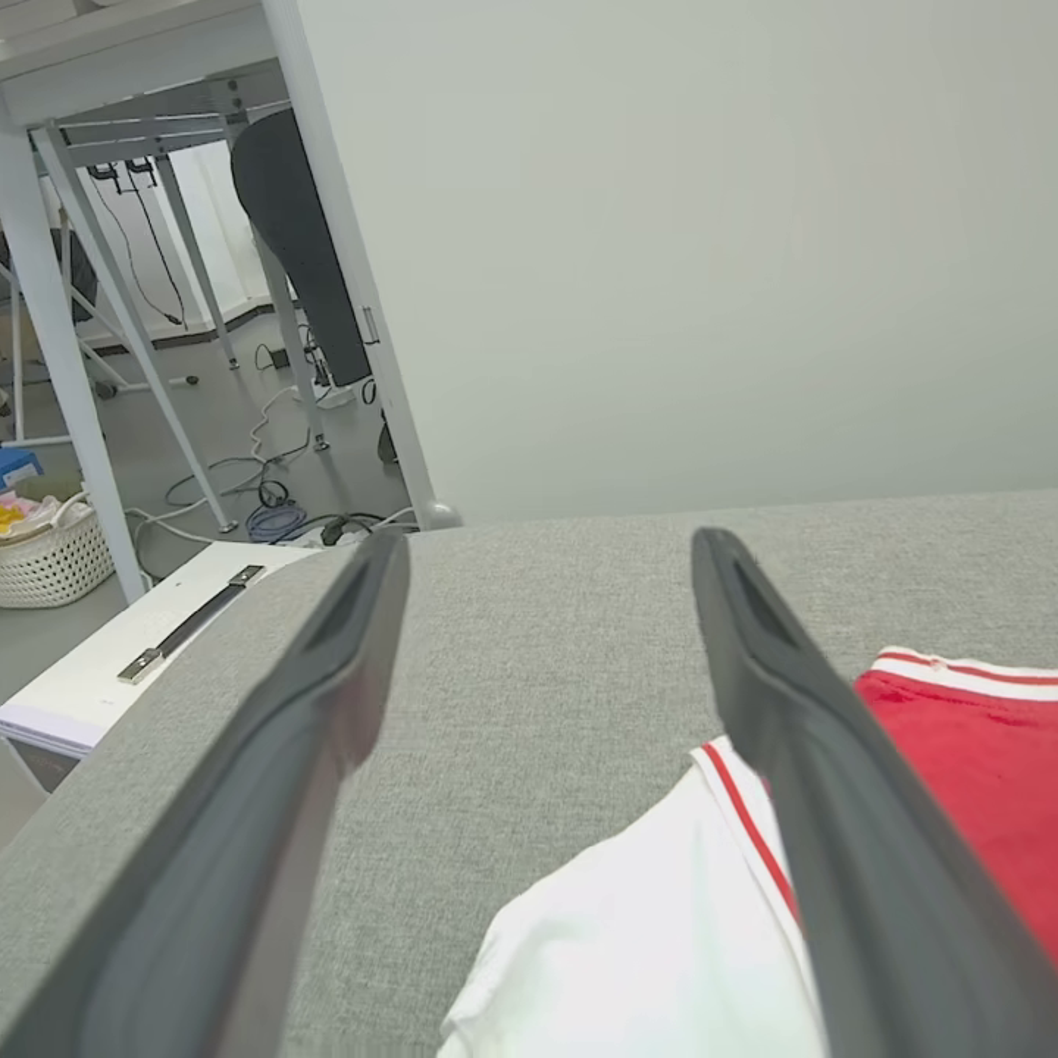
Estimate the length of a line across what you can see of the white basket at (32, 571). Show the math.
Physical span: about 12.7 cm
Edges: (21, 539), (46, 607)
Span in pixels = sqrt((46 - 21)^2 + (607 - 539)^2) = 72 px
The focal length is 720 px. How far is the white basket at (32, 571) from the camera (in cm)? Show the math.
Distance from the camera = focal length * physical span / span in pixels = 720 * 12.7 / 72 = 127.0 cm
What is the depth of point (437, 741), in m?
0.299
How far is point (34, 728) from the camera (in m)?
0.695
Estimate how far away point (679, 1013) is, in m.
0.178
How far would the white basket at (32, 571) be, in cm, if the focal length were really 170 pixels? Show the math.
Distance from the camera = focal length * physical span / span in pixels = 170 * 12.7 / 72 = 30.0 cm
